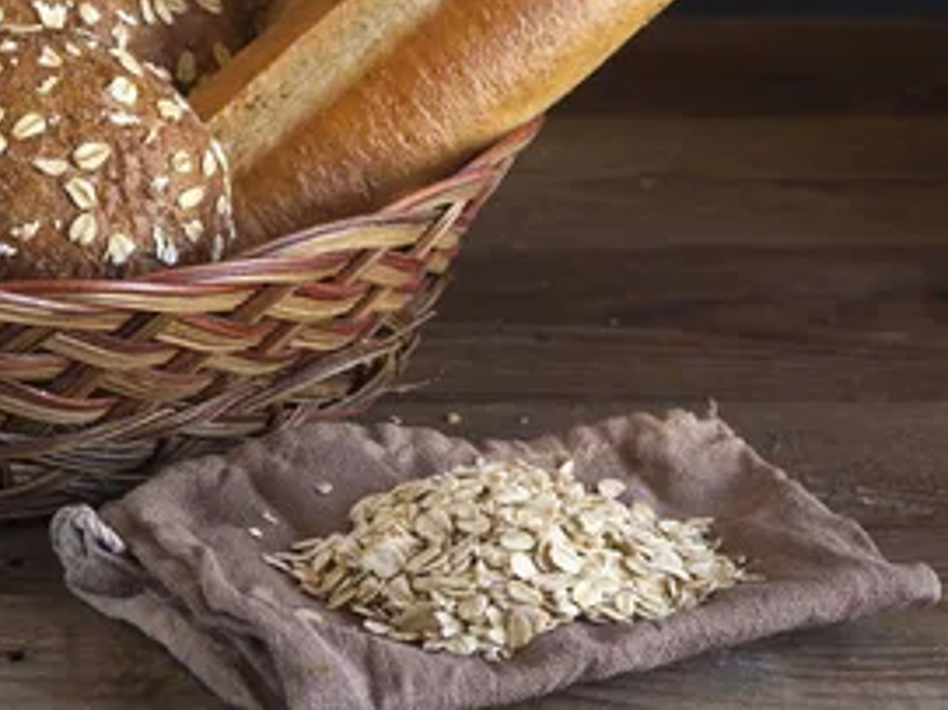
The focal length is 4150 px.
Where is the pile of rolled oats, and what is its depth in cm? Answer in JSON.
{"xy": [505, 557], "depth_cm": 109.8}
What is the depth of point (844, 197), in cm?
148.7
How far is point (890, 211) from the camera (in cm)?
147.1
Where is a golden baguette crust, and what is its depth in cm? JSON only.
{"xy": [460, 22], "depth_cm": 123.3}
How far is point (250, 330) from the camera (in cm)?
114.7
